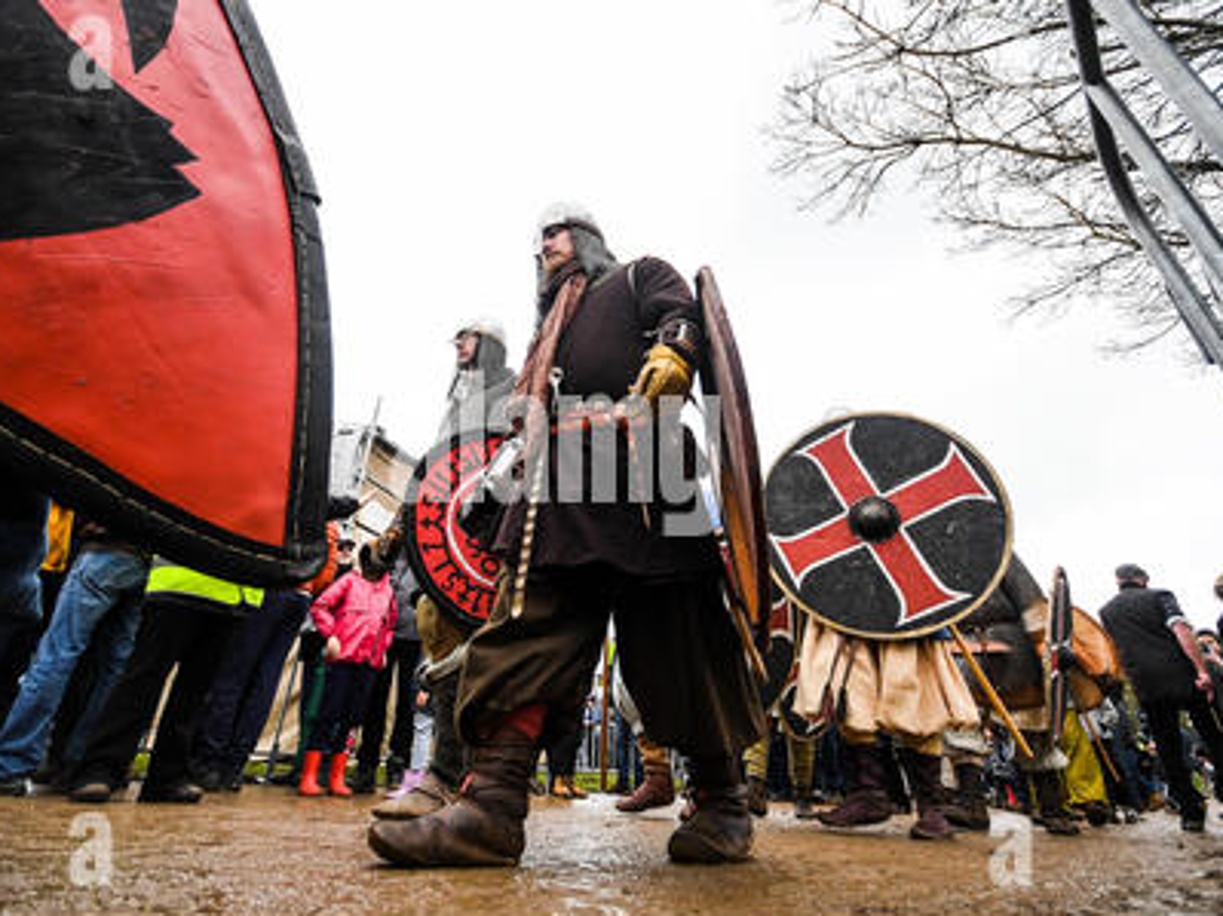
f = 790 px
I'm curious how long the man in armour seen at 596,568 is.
around 1.51 m
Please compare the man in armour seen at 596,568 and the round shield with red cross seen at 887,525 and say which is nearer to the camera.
the man in armour
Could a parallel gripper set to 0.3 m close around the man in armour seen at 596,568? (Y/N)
N
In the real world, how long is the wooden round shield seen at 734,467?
around 0.89 m
